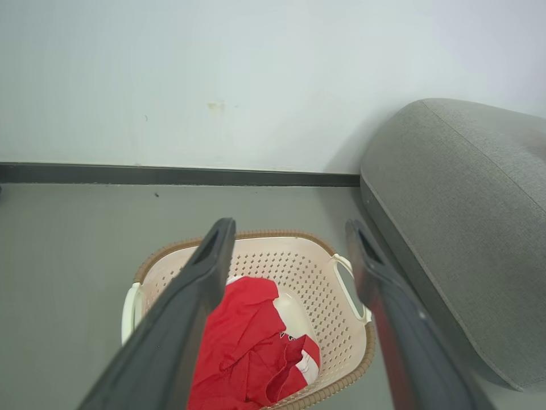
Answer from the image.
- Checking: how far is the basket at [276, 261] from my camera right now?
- approx. 48.2 cm
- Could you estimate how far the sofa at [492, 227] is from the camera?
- approx. 40.1 cm
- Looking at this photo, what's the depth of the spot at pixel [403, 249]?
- approx. 56.5 cm
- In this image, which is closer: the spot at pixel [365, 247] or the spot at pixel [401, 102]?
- the spot at pixel [365, 247]
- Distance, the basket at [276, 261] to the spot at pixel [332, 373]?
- approx. 19.4 cm
